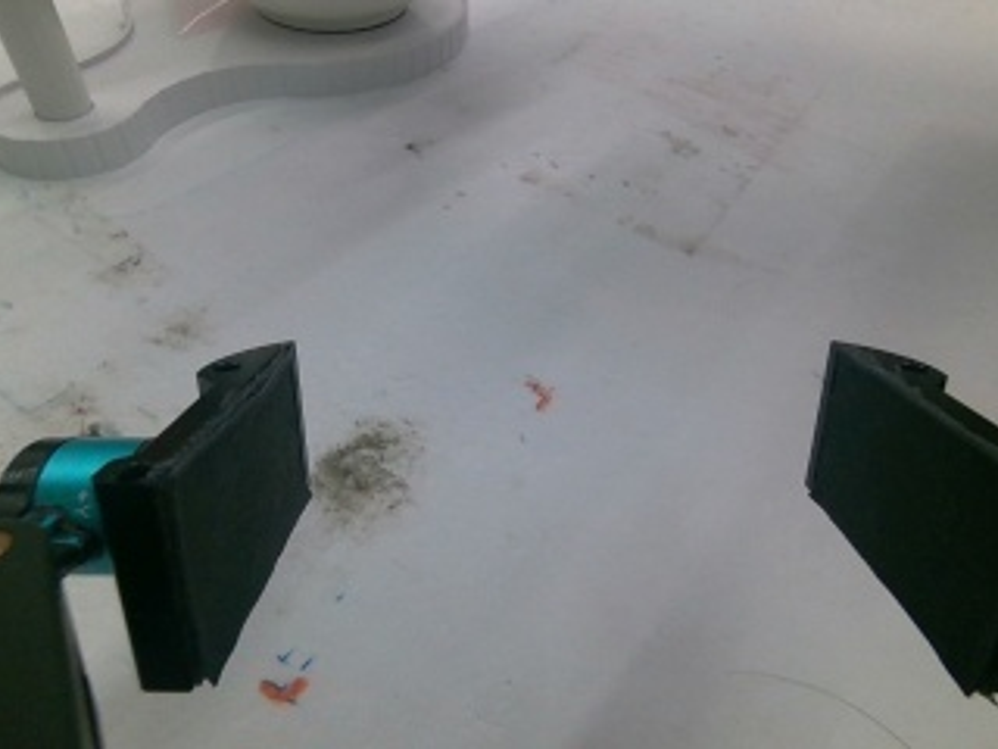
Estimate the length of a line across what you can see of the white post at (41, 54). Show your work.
True size ≈ 1.9 cm
Edge pixels: (17, 66), (67, 42)
Apparent size = sqrt((67 - 17)^2 + (66 - 42)^2) = 55 px
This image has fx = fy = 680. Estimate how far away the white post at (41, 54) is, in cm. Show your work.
Distance from the camera = focal length * true size / apparent size = 680 * 1.9 / 55 = 23.5 cm
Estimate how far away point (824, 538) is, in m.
0.170
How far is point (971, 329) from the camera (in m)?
0.230
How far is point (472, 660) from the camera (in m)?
0.143
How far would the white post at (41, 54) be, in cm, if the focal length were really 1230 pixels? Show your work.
Distance from the camera = focal length * true size / apparent size = 1230 * 1.9 / 55 = 42.5 cm
